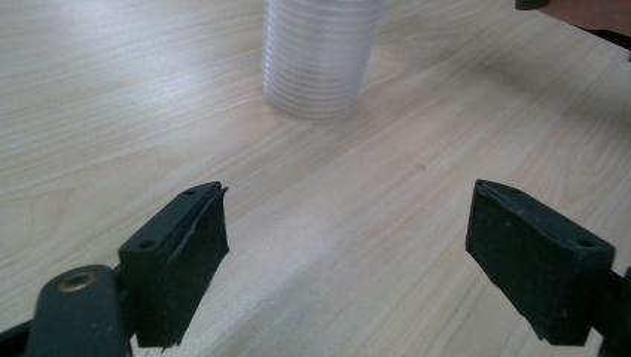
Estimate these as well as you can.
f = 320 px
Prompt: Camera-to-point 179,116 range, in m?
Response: 0.206 meters, roughly.

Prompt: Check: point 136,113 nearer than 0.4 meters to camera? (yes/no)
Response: yes

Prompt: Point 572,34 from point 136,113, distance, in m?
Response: About 0.500 meters apart.

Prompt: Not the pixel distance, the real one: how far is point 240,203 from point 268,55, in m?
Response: Somewhere around 0.095 meters.

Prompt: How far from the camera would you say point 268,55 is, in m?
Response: I'd say 0.201 meters.

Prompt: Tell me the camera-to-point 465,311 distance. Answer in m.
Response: About 0.153 meters.

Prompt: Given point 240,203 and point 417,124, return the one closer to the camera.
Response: It looks like point 240,203 is nearer.

